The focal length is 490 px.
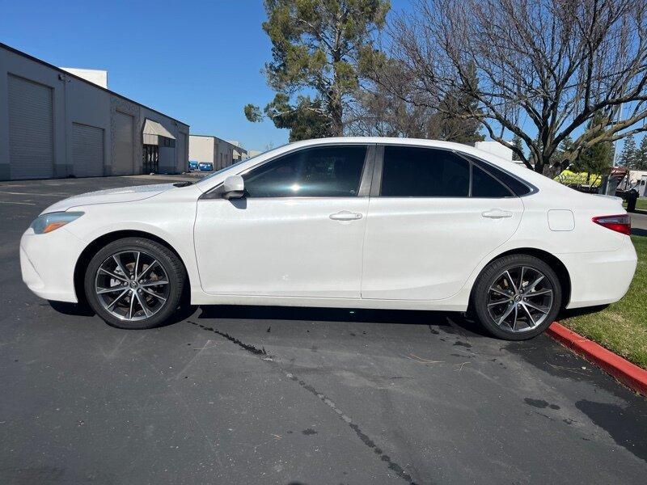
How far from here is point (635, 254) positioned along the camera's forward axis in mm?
4316

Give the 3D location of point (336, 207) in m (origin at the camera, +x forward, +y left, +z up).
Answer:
(3.97, -0.10, 0.29)

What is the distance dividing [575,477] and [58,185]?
24256 millimetres

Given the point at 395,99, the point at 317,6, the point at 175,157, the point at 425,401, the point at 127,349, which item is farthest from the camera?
the point at 175,157

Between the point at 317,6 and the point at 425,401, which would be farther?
the point at 317,6

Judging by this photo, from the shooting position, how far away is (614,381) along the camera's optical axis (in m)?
3.62

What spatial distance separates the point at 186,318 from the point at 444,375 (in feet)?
7.70

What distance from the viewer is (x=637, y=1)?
6.75m

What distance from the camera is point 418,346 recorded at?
407 cm

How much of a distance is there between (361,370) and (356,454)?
102cm

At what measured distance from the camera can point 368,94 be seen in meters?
20.3

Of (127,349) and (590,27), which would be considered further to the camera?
(590,27)

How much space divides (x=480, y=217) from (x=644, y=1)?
210 inches

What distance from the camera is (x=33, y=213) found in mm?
11594

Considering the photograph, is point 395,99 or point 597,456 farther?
point 395,99

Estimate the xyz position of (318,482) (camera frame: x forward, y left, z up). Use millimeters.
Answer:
(2342, 25, -1157)

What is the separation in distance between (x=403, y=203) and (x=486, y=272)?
0.94 meters

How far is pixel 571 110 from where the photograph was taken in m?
8.64

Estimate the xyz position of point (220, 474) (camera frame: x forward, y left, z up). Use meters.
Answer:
(2.37, 0.50, -1.13)

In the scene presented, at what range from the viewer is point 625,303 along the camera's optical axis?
5.20 metres

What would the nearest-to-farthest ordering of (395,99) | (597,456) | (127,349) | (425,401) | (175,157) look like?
(597,456) → (425,401) → (127,349) → (395,99) → (175,157)

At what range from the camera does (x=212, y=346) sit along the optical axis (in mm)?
3877

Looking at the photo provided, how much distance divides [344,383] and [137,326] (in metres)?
1.89
